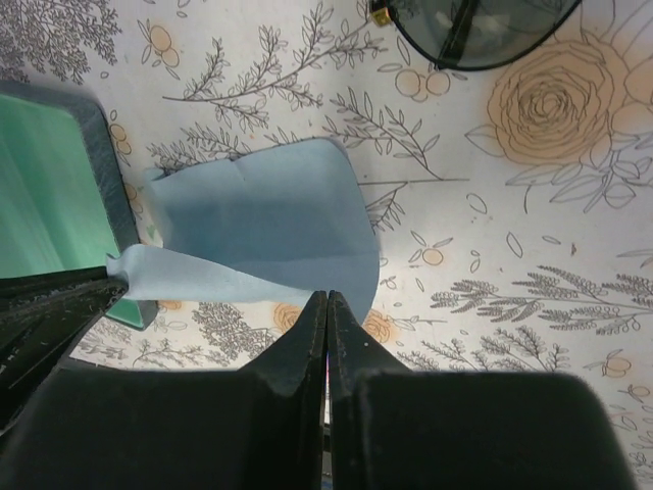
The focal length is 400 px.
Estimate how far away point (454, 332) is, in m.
0.205
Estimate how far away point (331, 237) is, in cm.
19.3
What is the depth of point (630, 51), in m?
0.116
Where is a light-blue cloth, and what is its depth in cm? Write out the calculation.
Position in the image: (268, 225)
Edges: (239, 301), (254, 153)
Size in the image = √((254 − 239)² + (301 − 153)²) = 149 px
True size ≈ 6.8 cm
Distance from the camera = focal length × true size / size in the image = 400 × 6.8 / 149 = 18.3 cm
